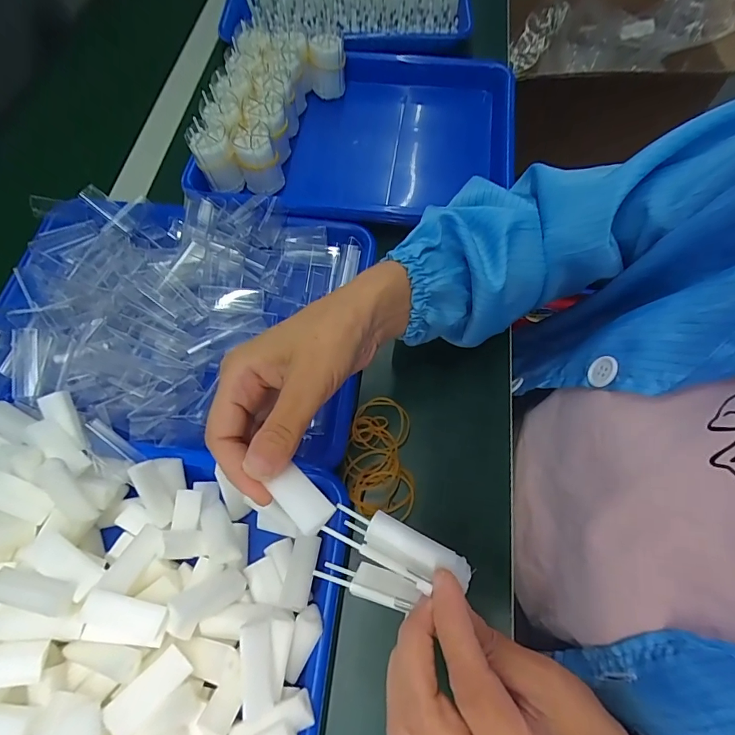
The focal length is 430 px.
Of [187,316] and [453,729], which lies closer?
[453,729]

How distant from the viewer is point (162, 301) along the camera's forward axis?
1.175 feet

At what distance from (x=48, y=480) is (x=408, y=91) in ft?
1.803

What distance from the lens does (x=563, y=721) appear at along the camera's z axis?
18.2 centimetres

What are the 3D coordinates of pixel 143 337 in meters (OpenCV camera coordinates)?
(-0.187, -0.025, 0.358)

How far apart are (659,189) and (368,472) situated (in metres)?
0.274

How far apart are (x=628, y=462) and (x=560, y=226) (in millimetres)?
159

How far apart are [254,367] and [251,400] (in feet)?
0.060

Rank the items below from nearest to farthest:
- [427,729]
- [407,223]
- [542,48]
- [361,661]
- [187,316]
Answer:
1. [427,729]
2. [361,661]
3. [187,316]
4. [407,223]
5. [542,48]

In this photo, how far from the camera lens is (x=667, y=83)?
0.784m

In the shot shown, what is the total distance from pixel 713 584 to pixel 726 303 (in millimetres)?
133

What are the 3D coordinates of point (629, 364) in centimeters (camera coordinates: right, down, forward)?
(15.2, -0.2, 24.9)

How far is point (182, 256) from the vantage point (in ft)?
1.232

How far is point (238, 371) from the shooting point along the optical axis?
22.7 centimetres

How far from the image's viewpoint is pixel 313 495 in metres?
0.223

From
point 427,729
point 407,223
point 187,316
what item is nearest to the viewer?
point 427,729

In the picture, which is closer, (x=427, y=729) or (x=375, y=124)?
(x=427, y=729)

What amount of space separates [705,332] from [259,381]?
0.756 feet

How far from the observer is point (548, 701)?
18.6 centimetres

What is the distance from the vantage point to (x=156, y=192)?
66.5 cm

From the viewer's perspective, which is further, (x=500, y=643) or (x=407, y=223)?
(x=407, y=223)

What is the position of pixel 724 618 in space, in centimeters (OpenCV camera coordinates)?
(15.9, 11.2, 19.2)

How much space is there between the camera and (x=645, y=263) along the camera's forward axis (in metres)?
0.281
